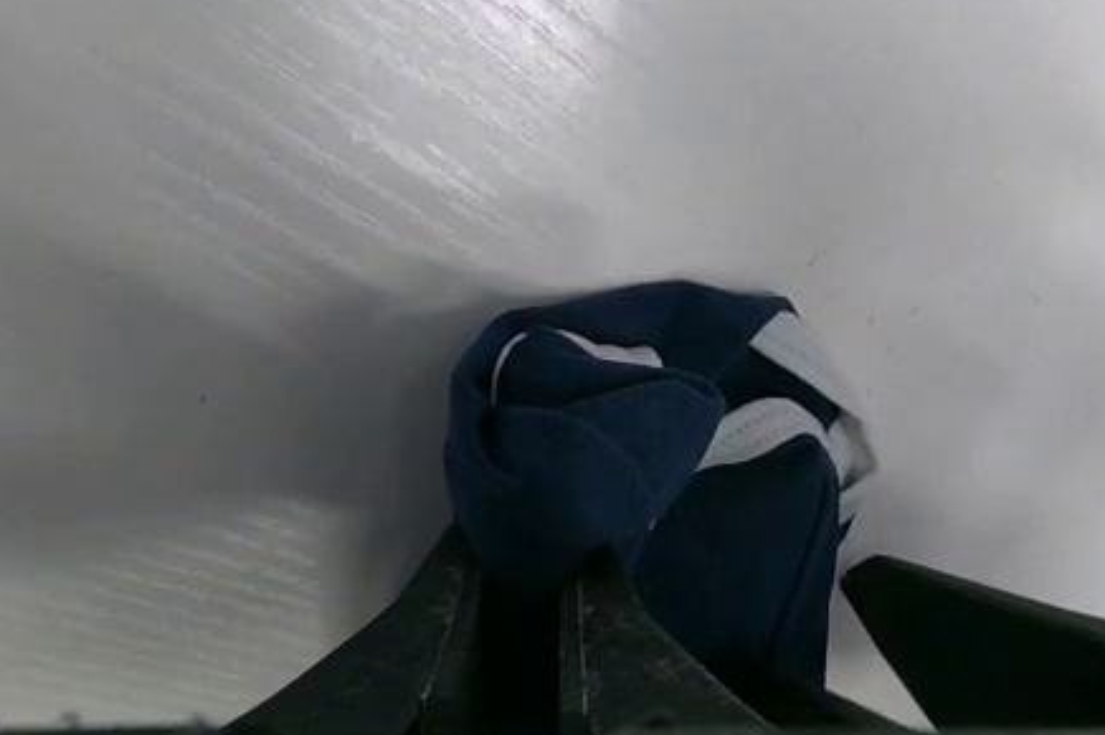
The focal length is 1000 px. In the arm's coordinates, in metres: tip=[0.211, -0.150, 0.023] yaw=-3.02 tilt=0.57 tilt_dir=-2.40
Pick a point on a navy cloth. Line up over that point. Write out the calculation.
Navy cloth: at (576, 447)
Where the gripper would land: (480, 485)
Offset right in the picture ~ 0.001 m
Offset up in the picture ~ 0.025 m
Picture right, in the arm's axes = (cos(yaw), sin(yaw)) = (cos(-3.02), sin(-3.02)) = (-0.993, -0.121)
Picture up, in the arm's axes = (-sin(yaw), cos(yaw)) = (0.121, -0.993)
Move = offset right * picture right + offset up * picture up = 0.001 * (-0.993, -0.121) + 0.025 * (0.121, -0.993) = (0.002, -0.025) m
Goal = tip + move = (0.211, -0.150) + (0.002, -0.025) = (0.213, -0.175) m
Length of the move = sqrt(0.002**2 + (-0.025)**2) = 0.025 m
Already lined up (within 0.02 m)? 0.025 >= 0.02, so no
